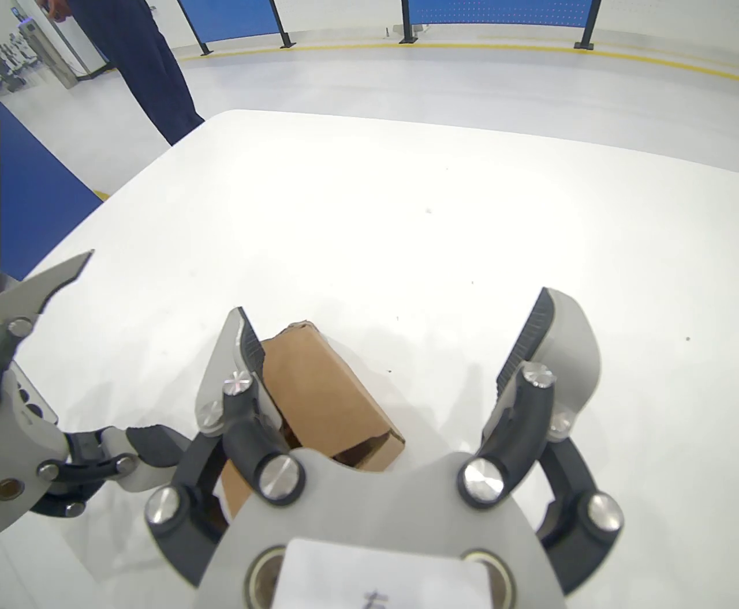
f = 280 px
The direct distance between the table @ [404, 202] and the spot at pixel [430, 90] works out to 2061 millimeters.
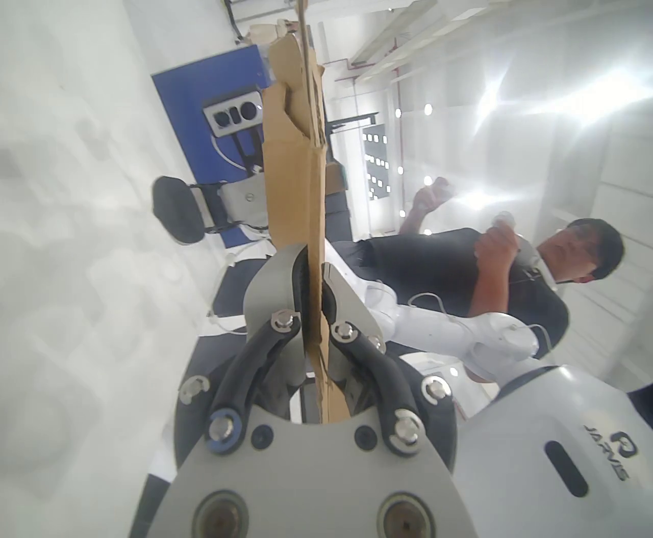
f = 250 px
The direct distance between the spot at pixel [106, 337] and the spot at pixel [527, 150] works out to 5550 millimeters.
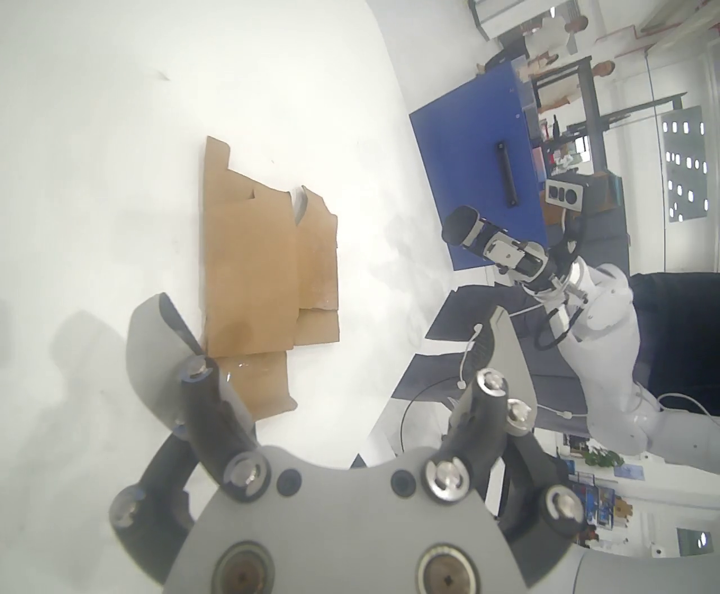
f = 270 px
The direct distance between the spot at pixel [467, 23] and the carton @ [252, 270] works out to 5996 millimeters.
